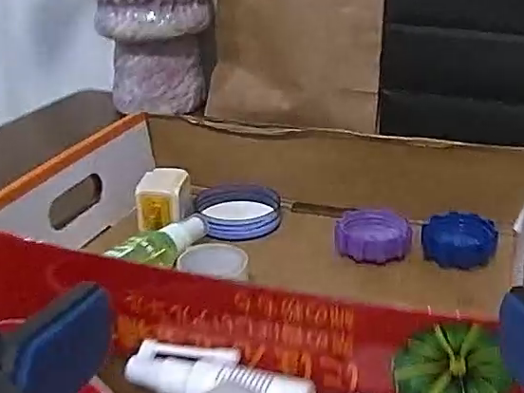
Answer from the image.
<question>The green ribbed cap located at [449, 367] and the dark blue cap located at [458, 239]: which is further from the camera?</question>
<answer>That's the dark blue cap.</answer>
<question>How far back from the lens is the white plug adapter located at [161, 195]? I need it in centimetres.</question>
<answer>I'd say 50.9 cm.</answer>
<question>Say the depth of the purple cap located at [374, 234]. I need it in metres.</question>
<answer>Depth: 0.484 m.</answer>
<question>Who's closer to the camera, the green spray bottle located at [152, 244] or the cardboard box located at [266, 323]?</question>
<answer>The cardboard box, I think.</answer>
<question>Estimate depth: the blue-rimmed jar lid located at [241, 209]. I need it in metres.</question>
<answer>Roughly 0.554 m.</answer>
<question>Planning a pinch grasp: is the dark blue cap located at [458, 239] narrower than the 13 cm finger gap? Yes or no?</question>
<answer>yes</answer>
